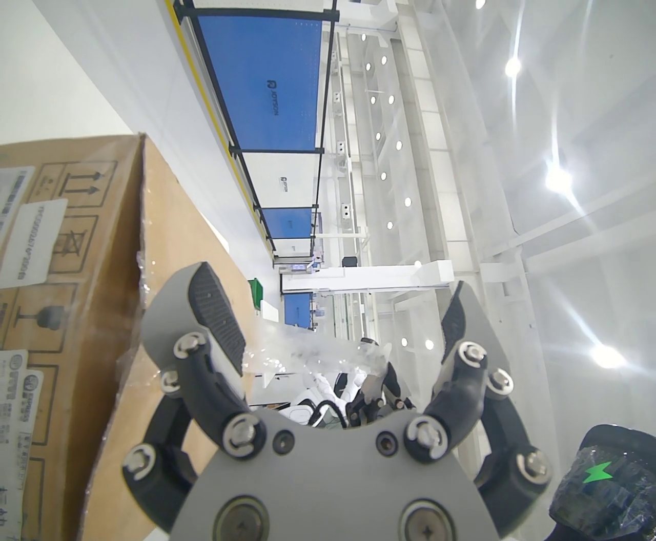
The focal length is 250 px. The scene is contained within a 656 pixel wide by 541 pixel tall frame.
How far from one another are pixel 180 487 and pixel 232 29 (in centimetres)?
260.5

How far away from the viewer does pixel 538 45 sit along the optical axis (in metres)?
3.288

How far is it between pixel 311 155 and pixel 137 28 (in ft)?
6.527

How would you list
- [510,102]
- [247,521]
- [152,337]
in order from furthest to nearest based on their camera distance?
[510,102] → [152,337] → [247,521]

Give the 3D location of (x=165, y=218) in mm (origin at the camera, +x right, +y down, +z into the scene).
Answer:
(-117, -35, 164)

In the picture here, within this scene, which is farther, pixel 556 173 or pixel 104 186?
pixel 556 173

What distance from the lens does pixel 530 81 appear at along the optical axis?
11.551ft

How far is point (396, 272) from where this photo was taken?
583.7 cm

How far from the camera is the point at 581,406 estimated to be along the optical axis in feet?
10.191

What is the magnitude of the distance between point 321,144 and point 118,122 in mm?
2841

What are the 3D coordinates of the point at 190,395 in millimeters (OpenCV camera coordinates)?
(-41, 36, 68)

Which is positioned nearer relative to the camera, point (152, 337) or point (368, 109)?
point (152, 337)

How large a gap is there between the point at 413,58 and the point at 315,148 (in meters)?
4.925

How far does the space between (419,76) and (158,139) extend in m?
6.299

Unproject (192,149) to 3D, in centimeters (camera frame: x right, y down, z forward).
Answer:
(-118.3, -99.7, 196.4)

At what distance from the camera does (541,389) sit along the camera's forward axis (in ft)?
11.963

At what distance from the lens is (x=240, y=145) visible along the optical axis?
2.849 meters

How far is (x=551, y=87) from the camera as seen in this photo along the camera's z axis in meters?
3.256

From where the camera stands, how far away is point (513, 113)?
3882 mm

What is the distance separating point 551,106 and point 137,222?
16.870 feet

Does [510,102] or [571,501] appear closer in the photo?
[571,501]

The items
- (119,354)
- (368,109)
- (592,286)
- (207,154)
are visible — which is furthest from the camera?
(368,109)

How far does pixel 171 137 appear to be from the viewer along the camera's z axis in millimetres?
1647
